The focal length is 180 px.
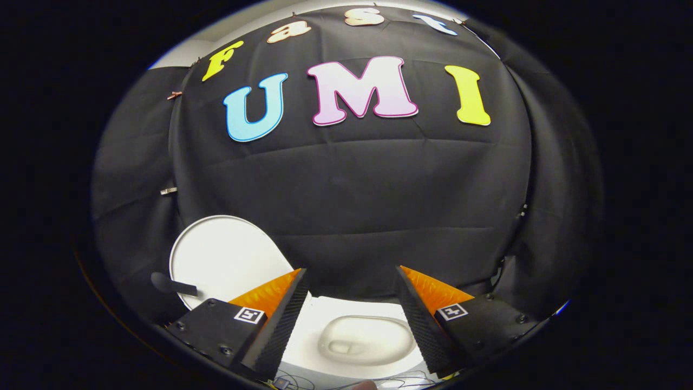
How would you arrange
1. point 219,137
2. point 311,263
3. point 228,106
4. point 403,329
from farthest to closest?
point 311,263 → point 219,137 → point 228,106 → point 403,329

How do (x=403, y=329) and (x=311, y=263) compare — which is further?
(x=311, y=263)

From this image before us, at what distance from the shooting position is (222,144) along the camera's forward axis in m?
0.574

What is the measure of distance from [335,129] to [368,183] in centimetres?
23.9

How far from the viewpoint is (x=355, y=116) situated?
20.30 inches

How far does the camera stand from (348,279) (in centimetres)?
79.4

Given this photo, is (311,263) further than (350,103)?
Yes

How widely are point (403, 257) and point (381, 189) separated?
0.364 m

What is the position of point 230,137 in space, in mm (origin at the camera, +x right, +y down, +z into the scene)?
(-490, -305, 562)

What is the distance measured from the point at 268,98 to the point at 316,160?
0.345 m

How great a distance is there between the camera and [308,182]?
0.621 m

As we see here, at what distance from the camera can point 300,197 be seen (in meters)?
0.646

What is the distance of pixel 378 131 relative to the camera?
0.530 meters

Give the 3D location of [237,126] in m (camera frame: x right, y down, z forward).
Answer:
(-0.443, -0.343, 0.540)

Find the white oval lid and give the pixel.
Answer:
[224, 257]

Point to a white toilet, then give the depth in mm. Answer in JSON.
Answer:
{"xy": [316, 317], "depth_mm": 443}

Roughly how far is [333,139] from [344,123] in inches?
2.75

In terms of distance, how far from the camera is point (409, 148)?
542 mm

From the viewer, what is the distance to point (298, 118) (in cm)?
52.9

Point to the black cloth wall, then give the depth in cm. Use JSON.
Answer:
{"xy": [352, 206], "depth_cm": 64.4}
